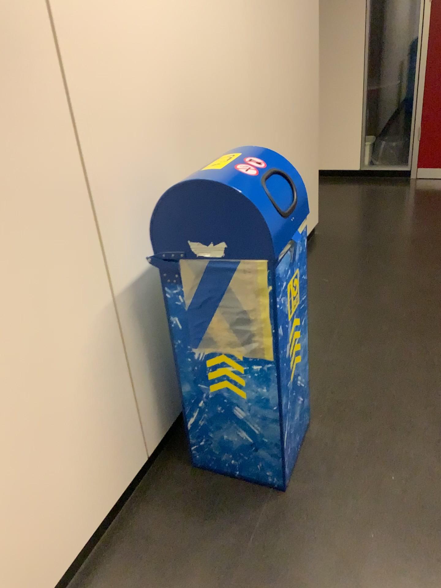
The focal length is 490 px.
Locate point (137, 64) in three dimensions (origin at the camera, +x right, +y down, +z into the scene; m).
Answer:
(-0.24, -0.67, 1.47)

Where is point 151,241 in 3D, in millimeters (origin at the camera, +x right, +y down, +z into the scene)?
(-197, -134, 1421)

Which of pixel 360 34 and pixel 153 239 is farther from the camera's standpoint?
pixel 360 34

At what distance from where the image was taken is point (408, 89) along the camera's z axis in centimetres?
454

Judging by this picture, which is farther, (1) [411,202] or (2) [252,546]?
(1) [411,202]

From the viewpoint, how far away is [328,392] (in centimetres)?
212

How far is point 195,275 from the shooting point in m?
1.42

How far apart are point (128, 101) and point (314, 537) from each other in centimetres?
145

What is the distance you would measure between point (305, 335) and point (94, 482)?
3.02ft

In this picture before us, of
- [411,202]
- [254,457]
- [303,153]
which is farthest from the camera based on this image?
[411,202]

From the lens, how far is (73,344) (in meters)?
1.36

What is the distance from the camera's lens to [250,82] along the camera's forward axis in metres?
2.29

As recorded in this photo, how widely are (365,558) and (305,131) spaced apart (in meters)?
2.58

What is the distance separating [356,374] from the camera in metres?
2.22

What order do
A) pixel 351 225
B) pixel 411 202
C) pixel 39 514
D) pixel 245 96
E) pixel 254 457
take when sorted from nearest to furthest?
1. pixel 39 514
2. pixel 254 457
3. pixel 245 96
4. pixel 351 225
5. pixel 411 202

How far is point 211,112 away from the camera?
197cm

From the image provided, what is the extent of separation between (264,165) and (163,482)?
1.16 meters

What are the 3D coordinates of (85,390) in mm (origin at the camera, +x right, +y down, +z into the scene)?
(-391, 299, 1428)

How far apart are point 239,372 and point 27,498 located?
2.21 ft

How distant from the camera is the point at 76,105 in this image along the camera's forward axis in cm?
125

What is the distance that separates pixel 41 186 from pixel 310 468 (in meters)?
1.31

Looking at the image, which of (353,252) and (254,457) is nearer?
(254,457)

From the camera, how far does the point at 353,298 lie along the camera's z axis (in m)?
2.81
